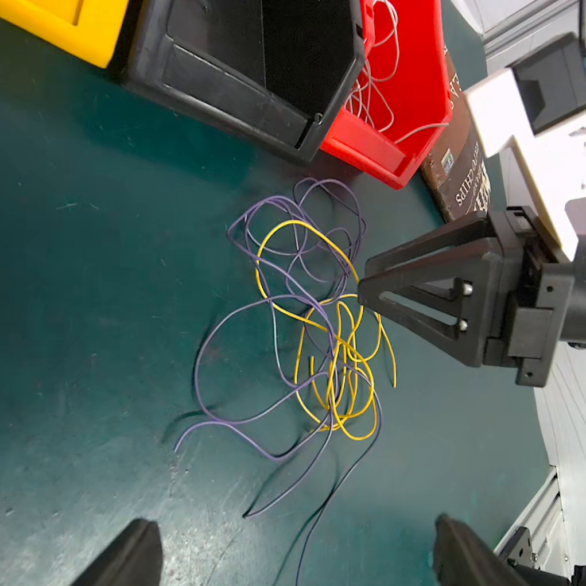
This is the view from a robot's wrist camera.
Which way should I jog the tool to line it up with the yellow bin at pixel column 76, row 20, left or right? left
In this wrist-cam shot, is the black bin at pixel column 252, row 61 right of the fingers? no
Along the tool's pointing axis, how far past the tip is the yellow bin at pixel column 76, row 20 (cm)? 12.6 cm
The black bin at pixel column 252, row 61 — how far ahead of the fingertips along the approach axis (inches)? 9.9 in
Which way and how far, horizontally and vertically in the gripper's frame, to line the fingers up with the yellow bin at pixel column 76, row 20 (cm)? 8.8 cm left; 11.9 cm up
